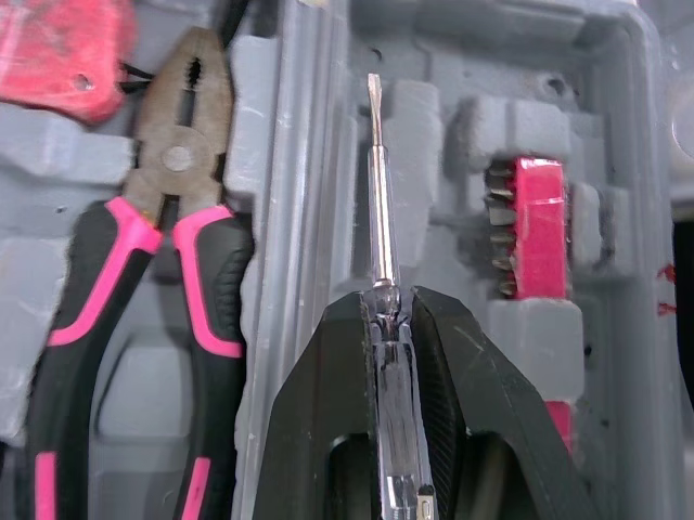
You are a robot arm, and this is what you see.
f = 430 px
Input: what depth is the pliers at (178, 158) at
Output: Approximately 122 millimeters.
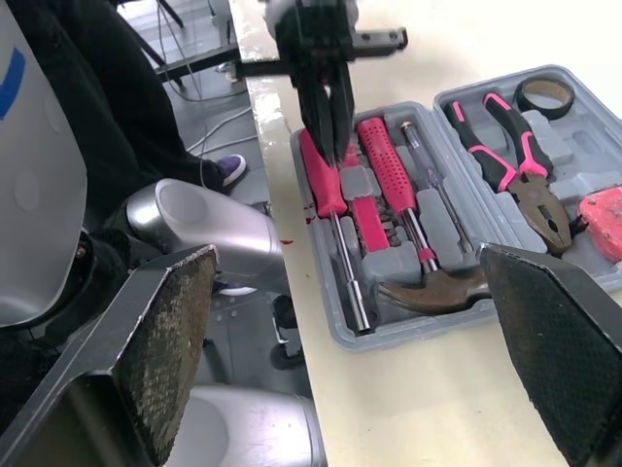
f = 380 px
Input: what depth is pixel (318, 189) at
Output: Approximately 292 millimeters.
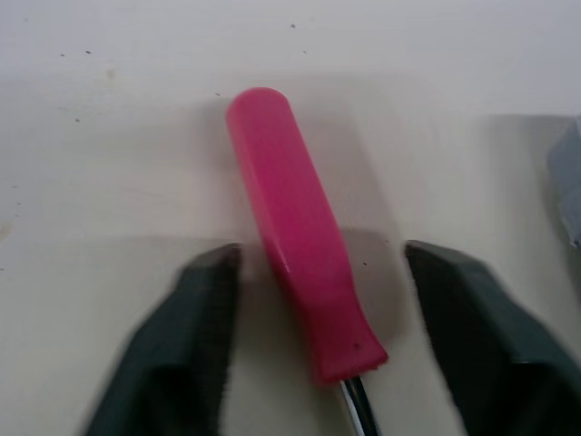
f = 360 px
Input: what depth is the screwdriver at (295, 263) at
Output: Approximately 94 millimeters.
